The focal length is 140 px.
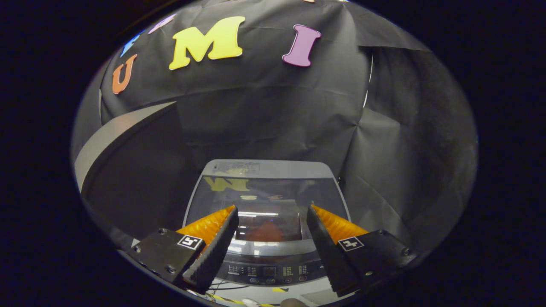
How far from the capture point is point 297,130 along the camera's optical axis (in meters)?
0.595

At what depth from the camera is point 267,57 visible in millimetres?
408

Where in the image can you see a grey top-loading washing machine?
[268,170]

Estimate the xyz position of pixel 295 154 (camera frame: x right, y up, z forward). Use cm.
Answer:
(8.7, 0.3, 64.4)

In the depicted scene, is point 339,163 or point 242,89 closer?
point 242,89

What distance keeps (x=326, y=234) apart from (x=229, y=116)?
56.3 cm

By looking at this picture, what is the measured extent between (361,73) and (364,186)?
2.020 feet

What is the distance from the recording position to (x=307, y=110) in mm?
552

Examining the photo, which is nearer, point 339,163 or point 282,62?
point 282,62

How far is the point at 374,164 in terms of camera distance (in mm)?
465

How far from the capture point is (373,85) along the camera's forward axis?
43.7 centimetres

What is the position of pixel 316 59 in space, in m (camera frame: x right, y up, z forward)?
(0.165, 0.461, 0.417)

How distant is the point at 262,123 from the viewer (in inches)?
22.16

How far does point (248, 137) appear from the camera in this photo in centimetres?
58.7

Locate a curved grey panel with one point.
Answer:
(115, 132)

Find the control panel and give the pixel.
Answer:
(268, 269)

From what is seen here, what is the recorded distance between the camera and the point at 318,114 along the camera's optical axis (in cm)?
56.3

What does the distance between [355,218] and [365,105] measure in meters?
0.653

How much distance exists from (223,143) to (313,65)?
560 millimetres
